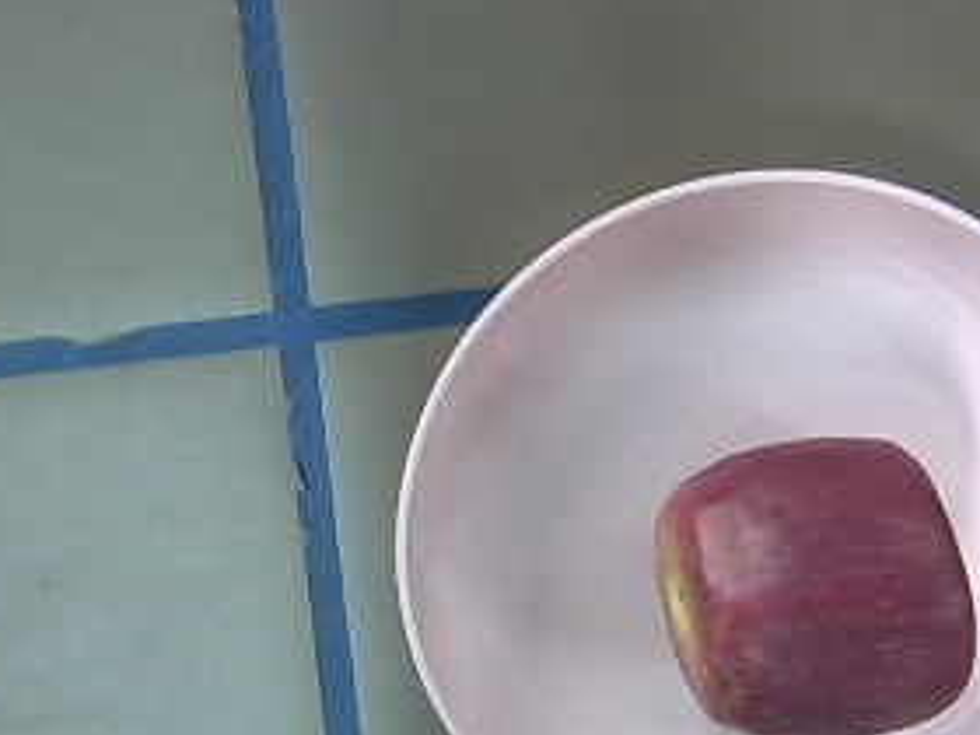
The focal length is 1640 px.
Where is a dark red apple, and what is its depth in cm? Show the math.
Position in the image: (806, 554)
Endpoints: (670, 620), (961, 562)
Size in the image = √((961 − 670)² + (620 − 562)²) = 297 px
Physical size ≈ 7.0 cm
Distance = focal length × physical size ÷ size in the image = 1640 × 7.0 ÷ 297 = 38.7 cm
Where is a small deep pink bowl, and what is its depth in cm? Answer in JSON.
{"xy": [754, 309], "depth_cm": 43.7}
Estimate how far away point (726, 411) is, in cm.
44.4
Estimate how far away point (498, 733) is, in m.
0.45
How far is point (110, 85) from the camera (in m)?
0.43
